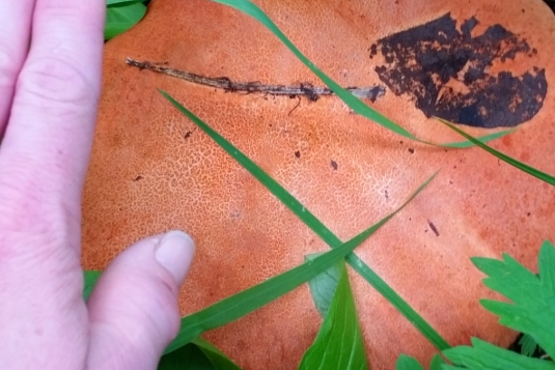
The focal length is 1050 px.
Give me the range from the camera to the dry brown stick near [258, 85]. Use a full sentence.
The dry brown stick near [258, 85] is at a depth of 30.3 cm.
Compute the norm of the vector from the dry brown stick near [258, 85] to the green grass blade near [252, 11]. Reply in plain English.
Straight-line distance, the dry brown stick near [258, 85] to the green grass blade near [252, 11]: 2.2 cm.
Determine whether the large mushroom is positioned at a distance of less than 10 cm from the camera.
no
How far is the large mushroom near [340, 150] to the spot at [519, 301]? Use a full sentence.
The spot at [519, 301] lies at a distance from the large mushroom near [340, 150] of about 6.7 cm.
